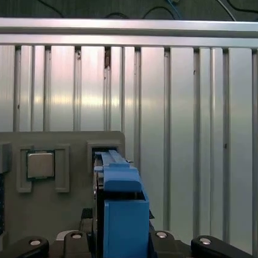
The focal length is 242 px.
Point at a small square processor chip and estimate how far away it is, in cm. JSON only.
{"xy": [40, 165], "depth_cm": 29.8}
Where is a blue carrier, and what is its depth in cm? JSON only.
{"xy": [120, 188], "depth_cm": 11.4}
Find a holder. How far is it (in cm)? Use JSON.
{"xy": [69, 145], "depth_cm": 30.5}
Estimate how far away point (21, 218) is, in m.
0.305
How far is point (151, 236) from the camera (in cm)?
11.1
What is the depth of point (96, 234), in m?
0.117
